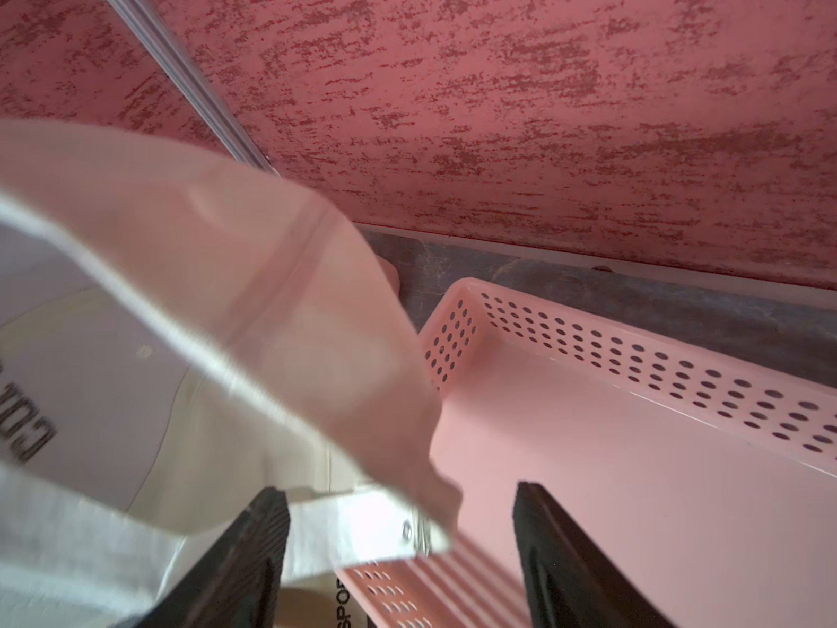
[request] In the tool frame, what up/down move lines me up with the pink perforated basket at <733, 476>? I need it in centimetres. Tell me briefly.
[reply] Move the gripper 12.9 centimeters down.
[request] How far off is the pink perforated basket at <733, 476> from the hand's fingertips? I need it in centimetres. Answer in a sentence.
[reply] From the fingertips, the distance to the pink perforated basket at <733, 476> comes to 29.4 centimeters.
